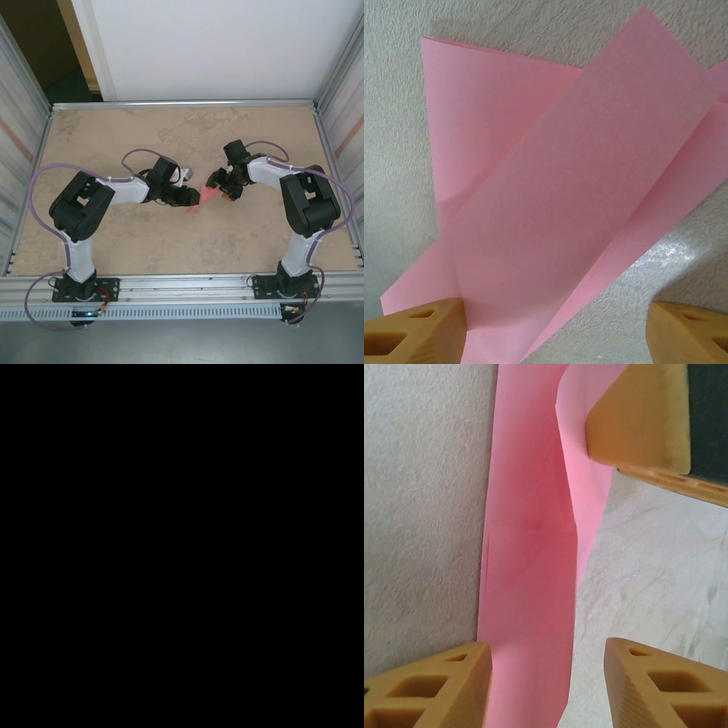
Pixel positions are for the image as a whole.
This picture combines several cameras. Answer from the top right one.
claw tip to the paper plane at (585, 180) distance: 1.7 inches
